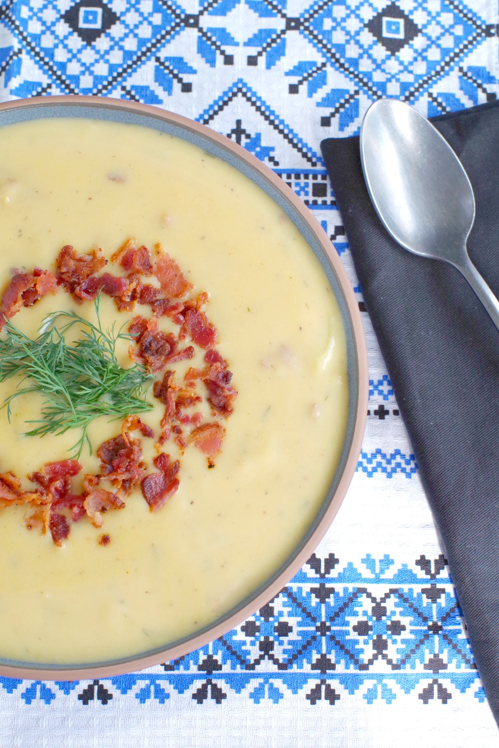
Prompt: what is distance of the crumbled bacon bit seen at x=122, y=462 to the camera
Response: 318 mm

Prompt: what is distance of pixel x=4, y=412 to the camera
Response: 322 mm

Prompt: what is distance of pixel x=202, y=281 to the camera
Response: 325 mm

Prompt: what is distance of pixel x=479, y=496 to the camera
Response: 349 mm

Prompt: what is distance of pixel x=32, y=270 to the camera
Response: 324 mm

